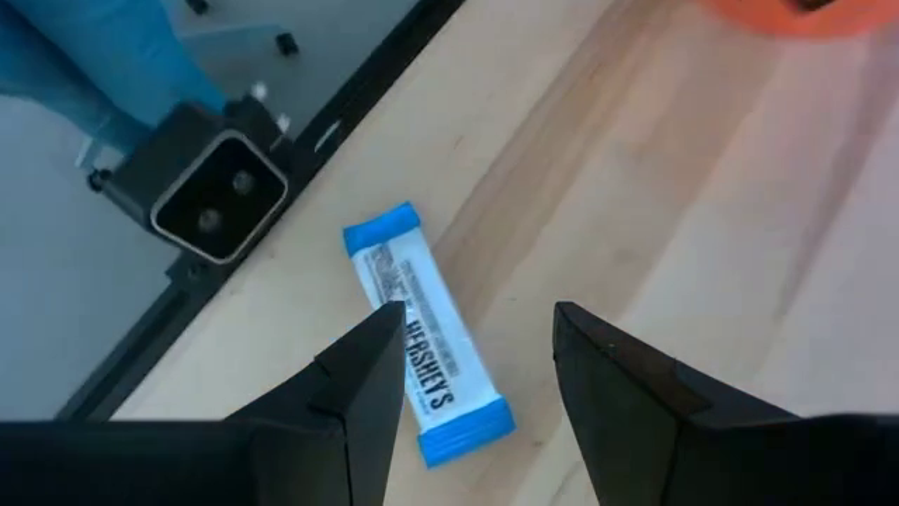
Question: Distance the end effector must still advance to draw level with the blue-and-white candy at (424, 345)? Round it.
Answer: about 0.04 meters

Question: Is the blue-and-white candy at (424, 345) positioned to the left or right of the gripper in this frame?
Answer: left

